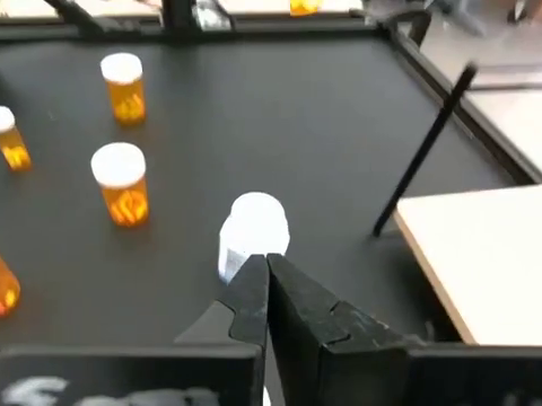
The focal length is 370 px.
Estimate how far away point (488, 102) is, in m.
2.080
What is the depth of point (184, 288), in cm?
31.7
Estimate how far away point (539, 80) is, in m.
2.264
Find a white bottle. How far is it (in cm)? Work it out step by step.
Location: (255, 230)
Endpoints: (219, 246), (284, 213)
Size in the image = sqrt((284 - 219)^2 + (246 - 213)^2) = 73 px
Real size ≈ 5.6 cm
Distance = focal length * real size / size in the image = 370 * 5.6 / 73 = 28.4 cm
